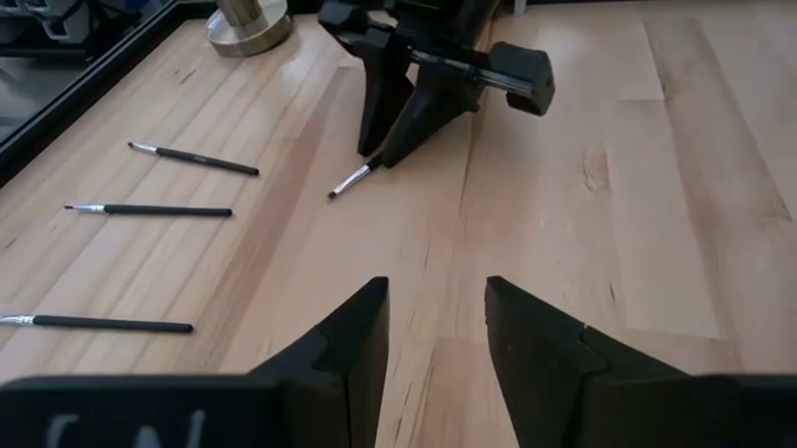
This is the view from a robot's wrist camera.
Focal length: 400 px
The axial distance from the jaws to the silver ferrule at pixel 361,173 is 188 millimeters.
Seen from the gripper's frame, the fingertips reach the handle at pixel 47,321 by moving 228 millimeters to the left, 83 millimeters down and 113 millimeters forward.
For the fingers to line up with the silver ferrule at pixel 361,173, the hand should shift 39 millimeters to the left.
